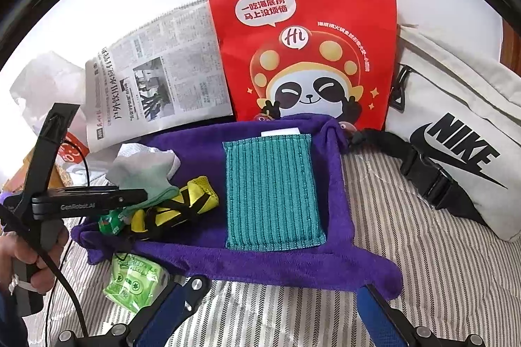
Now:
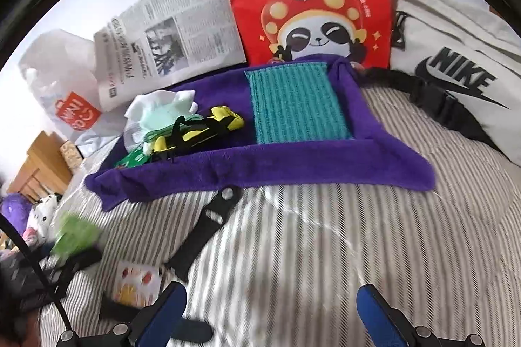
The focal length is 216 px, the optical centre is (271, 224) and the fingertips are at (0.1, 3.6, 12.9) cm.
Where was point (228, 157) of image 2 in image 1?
[197, 256]
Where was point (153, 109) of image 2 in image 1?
[132, 171]
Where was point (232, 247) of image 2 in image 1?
[199, 337]
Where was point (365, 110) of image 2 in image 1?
[341, 205]
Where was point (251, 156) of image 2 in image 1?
[216, 259]
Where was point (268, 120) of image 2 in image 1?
[240, 210]
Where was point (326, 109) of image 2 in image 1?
[300, 202]
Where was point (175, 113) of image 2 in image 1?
[153, 177]
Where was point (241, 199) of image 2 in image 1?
[210, 292]
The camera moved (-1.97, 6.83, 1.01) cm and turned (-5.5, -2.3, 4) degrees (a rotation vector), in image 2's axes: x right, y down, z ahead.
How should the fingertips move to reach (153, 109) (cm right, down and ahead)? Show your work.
Match in image 1: (132, 171)
Lens distortion: too large to triangulate
Estimated depth ≈ 20.4 cm
Right of the camera ≈ -14.1 cm
Down from the camera ≈ -13.8 cm
From the fingertips = (right, down, depth) − fingertips = (-14.1, -13.8, 20.4) − (0.1, 3.6, 12.9) = (-14.2, -17.4, 7.5) cm
Would closing now pinch that exact spot? no
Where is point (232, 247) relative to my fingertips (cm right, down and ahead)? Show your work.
Match in image 1: (199, 337)
Lens distortion: too large to triangulate
Estimated depth ≈ 16.4 cm
Right of the camera = (x − centre x) × depth / focal length = (232 − 271) × 16.4 / 216 = -3.0 cm
Down from the camera = (y − centre y) × depth / focal length = (247 − 224) × 16.4 / 216 = 1.7 cm
From the fingertips = (right, down, depth) − fingertips = (-3.0, 1.7, 16.4) − (0.1, 3.6, 12.9) = (-3.1, -1.9, 3.5) cm
Would closing now pinch that exact spot? no
